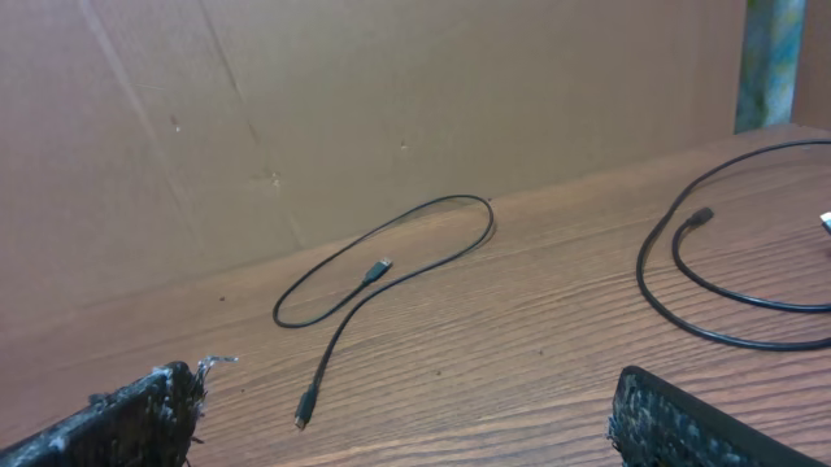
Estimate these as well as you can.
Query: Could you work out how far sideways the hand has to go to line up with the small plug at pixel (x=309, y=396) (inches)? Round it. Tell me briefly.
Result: Estimate: 3 inches to the left.
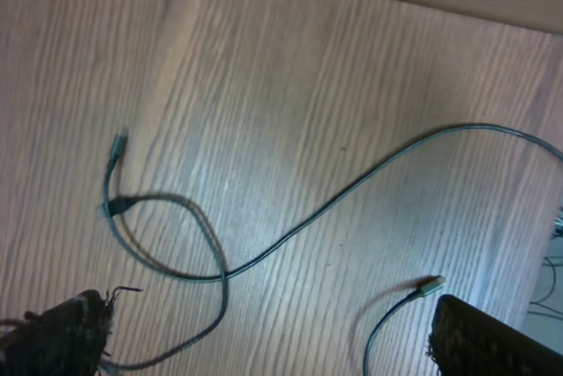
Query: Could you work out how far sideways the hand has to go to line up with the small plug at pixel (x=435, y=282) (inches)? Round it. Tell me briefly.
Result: Estimate: 6 inches to the right.
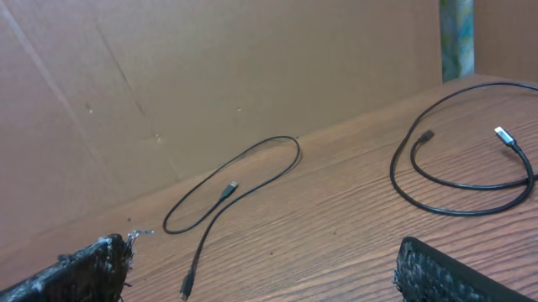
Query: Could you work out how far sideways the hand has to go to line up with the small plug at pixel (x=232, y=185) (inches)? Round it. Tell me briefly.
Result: Estimate: 3 inches to the left.
